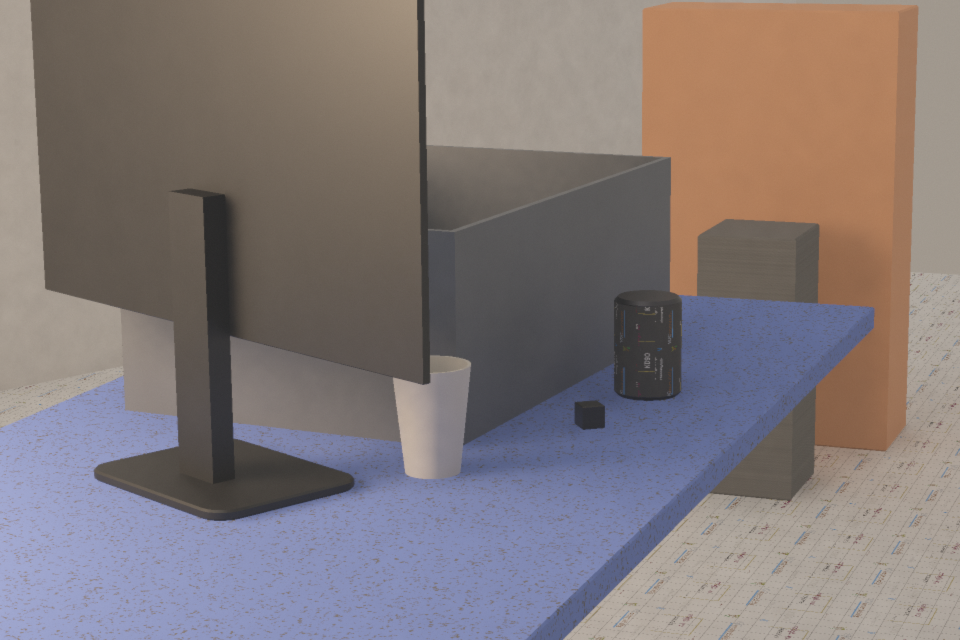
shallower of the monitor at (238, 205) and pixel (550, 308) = the monitor at (238, 205)
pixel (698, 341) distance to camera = 2.66 m
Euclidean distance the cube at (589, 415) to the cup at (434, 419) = 0.25 m
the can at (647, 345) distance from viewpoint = 2.35 m
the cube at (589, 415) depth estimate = 2.25 m
